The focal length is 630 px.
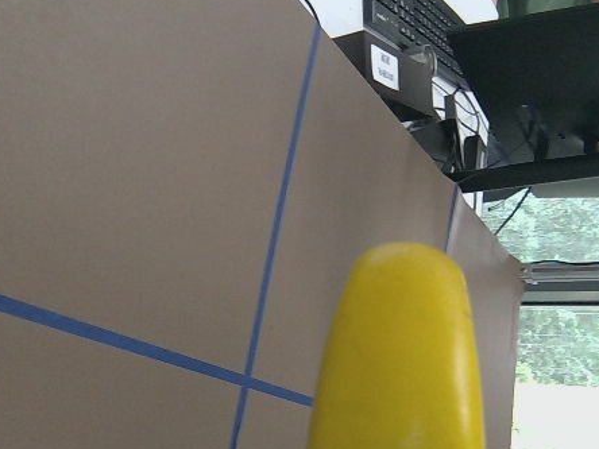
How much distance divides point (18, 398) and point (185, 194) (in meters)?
0.203

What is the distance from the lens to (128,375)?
1.524 ft

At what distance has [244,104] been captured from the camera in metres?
0.593

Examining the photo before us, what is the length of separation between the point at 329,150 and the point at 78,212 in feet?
1.093

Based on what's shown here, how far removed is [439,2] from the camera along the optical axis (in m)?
1.226

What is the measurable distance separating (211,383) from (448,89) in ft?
2.945

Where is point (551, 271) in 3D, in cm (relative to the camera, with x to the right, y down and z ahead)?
(51.0, 9.5, 124.5)

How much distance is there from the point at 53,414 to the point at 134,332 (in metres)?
0.082

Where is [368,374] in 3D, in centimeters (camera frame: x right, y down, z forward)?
(1.5, 3.2, 13.1)

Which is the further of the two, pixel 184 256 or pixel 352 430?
pixel 184 256

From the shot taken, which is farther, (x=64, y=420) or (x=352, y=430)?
(x=64, y=420)

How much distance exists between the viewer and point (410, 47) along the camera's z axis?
43.63 inches

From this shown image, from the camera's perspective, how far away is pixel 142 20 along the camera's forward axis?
0.499 meters

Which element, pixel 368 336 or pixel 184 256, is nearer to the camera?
pixel 368 336

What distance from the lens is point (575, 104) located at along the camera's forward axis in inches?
38.66

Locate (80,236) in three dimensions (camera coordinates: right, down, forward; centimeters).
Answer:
(-15.1, 0.9, 44.0)

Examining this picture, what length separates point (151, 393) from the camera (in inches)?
18.92

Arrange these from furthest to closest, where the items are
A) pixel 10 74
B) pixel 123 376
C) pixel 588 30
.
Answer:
pixel 588 30
pixel 123 376
pixel 10 74

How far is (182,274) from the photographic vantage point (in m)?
0.515

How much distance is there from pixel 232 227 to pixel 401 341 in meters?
0.442

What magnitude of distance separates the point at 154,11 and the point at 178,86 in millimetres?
59

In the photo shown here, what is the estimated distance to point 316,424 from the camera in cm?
13.4

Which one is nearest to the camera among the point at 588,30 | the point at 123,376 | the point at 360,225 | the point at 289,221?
the point at 123,376
